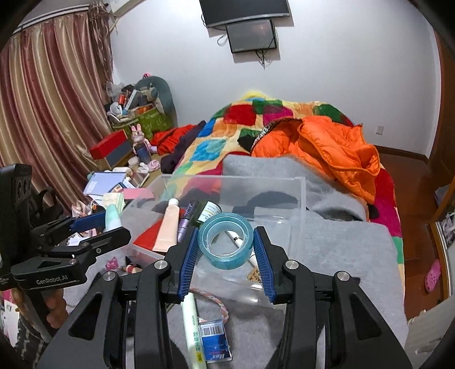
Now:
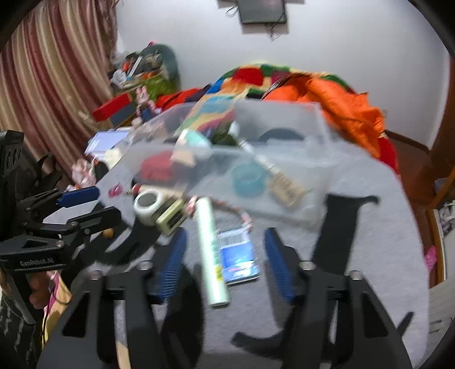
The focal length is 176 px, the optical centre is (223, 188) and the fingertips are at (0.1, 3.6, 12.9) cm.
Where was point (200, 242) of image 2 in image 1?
[185, 330]
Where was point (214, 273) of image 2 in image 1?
[196, 356]
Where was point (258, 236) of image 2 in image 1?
[235, 325]
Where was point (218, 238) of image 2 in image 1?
[200, 329]
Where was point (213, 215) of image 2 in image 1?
[195, 308]
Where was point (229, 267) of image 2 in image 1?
[208, 351]
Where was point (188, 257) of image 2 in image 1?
[176, 338]
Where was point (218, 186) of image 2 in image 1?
[201, 277]
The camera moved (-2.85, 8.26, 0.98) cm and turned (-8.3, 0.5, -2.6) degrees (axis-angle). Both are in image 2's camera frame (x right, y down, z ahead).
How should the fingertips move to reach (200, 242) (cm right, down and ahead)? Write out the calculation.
Match in image 1: (185, 330)
Lens distortion: too large to triangulate
Depth ~ 15.0 cm
Right of the camera ~ -2.1 cm
Down from the camera ~ 4.7 cm
From the fingertips = (right, down, depth) - fingertips = (-2.1, 4.7, 15.0) - (0.1, 3.6, 12.9) = (-2.2, 1.1, 2.1) cm
Between the fingers? no
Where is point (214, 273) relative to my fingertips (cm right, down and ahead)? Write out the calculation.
Match in image 1: (196, 356)
Lens distortion: too large to triangulate
Depth ~ 12.4 cm
Right of the camera ~ -0.7 cm
Down from the camera ~ 6.5 cm
From the fingertips = (right, down, depth) - fingertips = (-0.7, 6.5, 12.4) - (0.1, 3.6, 12.9) = (-0.8, 2.9, -0.5) cm
Between the fingers? no
